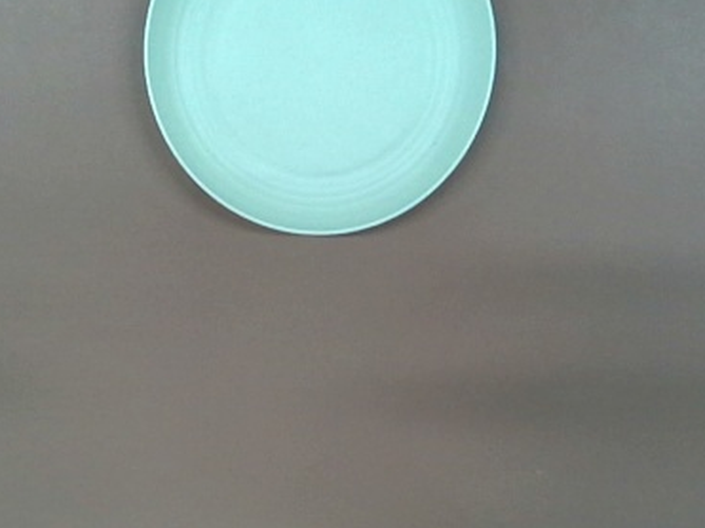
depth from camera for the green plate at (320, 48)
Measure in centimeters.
Around 50.0cm

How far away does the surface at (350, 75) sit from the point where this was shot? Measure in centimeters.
Around 50.4cm

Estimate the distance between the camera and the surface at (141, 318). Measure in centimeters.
Around 53.9cm

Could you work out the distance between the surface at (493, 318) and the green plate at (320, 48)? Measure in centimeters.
Around 22.9cm

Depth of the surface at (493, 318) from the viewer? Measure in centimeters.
Around 55.4cm

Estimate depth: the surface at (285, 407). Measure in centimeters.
Around 56.1cm

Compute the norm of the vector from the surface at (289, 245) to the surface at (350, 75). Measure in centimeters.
Around 12.5cm

